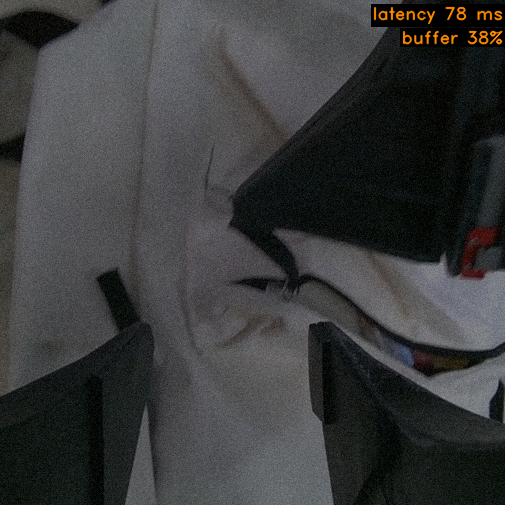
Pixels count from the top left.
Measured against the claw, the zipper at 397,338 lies right.
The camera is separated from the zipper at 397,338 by 0.251 m.
